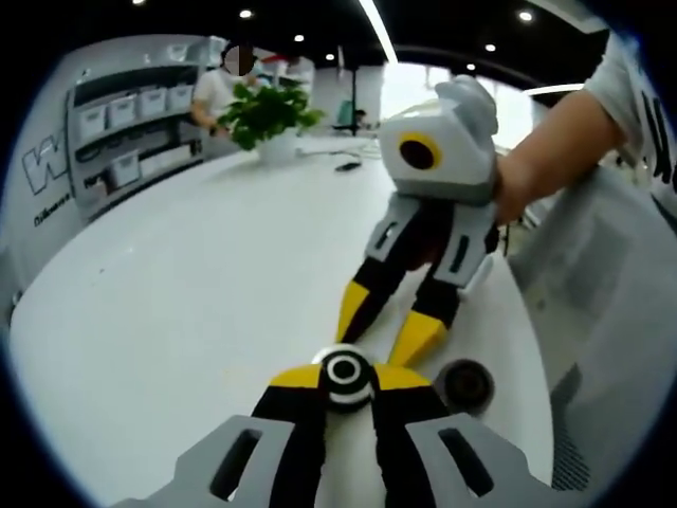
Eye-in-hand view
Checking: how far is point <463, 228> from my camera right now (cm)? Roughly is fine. 13 cm.
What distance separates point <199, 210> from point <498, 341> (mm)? 520 mm.
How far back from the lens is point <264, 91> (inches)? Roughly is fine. 21 in.
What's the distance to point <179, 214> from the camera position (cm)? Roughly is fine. 38 cm.
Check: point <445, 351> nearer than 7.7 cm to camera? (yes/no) No.
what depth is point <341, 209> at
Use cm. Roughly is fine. 36 cm.
